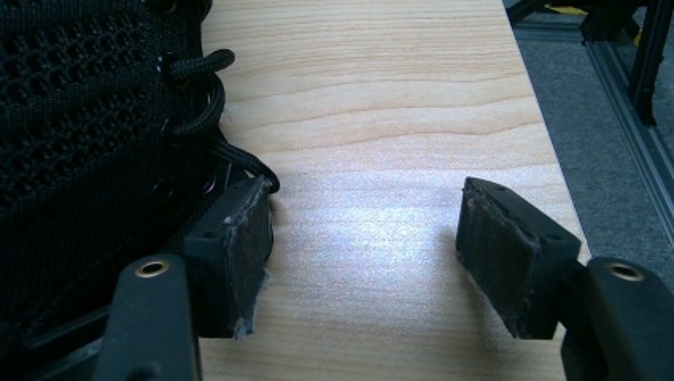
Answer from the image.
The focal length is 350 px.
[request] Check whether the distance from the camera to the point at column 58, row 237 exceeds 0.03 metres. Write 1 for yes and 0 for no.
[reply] 1
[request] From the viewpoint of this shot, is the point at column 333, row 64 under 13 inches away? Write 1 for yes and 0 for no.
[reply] 1
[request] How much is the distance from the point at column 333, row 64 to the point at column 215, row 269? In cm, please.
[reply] 11.6 centimetres.
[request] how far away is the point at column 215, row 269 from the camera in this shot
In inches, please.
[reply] 2.6 inches.
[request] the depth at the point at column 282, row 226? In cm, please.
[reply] 11.8 centimetres.
